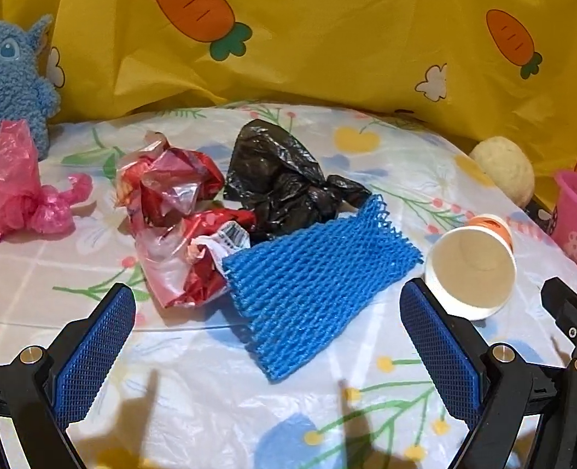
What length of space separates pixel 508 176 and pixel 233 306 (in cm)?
48.1

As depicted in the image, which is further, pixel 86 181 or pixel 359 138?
pixel 359 138

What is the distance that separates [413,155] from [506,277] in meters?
0.254

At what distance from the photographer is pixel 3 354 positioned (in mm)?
140

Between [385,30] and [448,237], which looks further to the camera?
[385,30]

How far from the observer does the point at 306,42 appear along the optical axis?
0.391 metres

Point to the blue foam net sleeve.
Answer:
[316,273]

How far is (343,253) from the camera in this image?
22.8 cm

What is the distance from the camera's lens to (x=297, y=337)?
0.185 meters

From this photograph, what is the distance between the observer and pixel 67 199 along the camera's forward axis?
23.3cm

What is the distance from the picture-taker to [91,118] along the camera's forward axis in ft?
1.183

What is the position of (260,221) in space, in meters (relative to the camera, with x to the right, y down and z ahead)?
(-0.022, -0.010, 0.256)

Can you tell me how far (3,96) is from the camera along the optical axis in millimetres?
236

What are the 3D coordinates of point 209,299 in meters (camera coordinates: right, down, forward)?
(-0.047, 0.039, 0.194)

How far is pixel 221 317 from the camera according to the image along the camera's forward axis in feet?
0.681

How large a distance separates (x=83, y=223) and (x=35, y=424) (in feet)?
0.797

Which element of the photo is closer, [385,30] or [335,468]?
[335,468]

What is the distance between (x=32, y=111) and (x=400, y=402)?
0.440 meters
